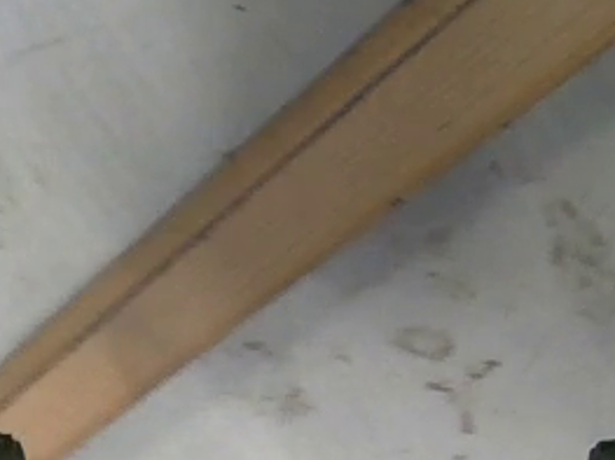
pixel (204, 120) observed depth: 172mm.
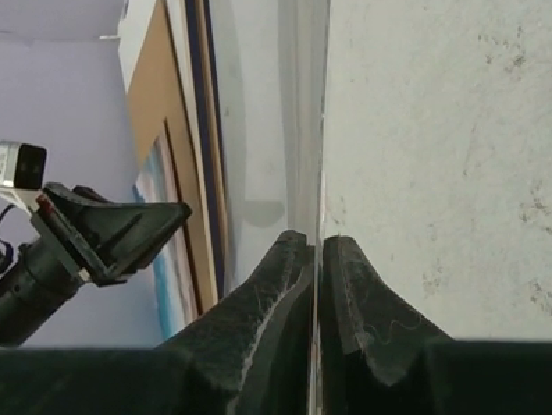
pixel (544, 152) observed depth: 185mm.
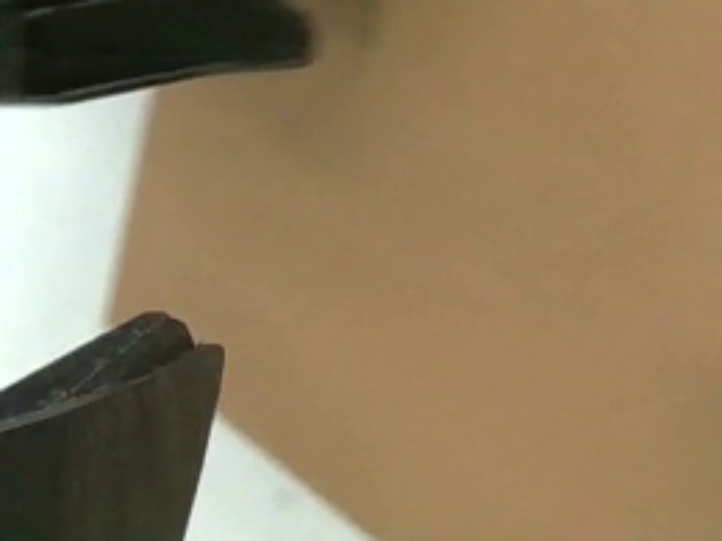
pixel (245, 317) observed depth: 384mm.
